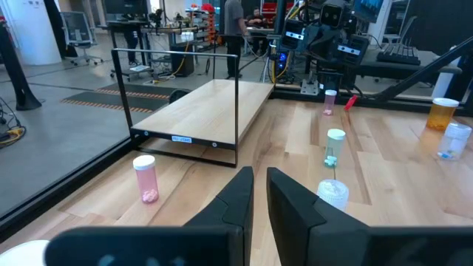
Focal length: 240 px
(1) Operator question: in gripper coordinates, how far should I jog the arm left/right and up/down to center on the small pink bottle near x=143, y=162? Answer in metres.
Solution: The gripper should go 0.136 meters to the left and 0.085 meters down.
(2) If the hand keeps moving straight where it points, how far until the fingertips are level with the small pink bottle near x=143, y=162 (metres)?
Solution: 0.186 meters in the pointing direction.
